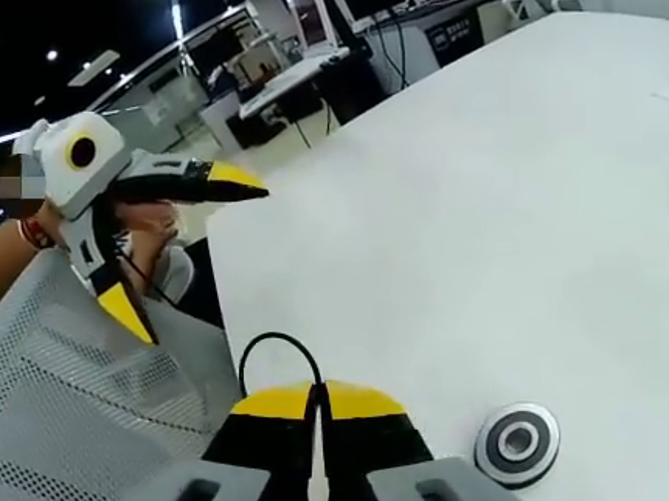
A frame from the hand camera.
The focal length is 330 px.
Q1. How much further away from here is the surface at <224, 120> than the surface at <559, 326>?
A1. roughly 3.316 meters

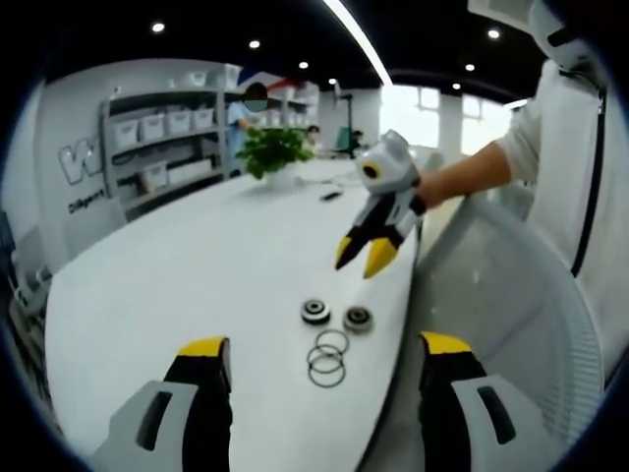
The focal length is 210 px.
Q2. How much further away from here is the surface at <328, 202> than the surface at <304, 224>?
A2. roughly 0.178 meters

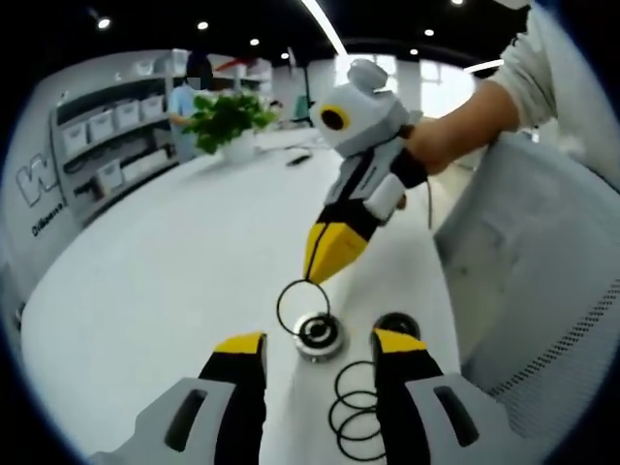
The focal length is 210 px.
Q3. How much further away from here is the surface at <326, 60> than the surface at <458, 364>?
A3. roughly 3.567 meters

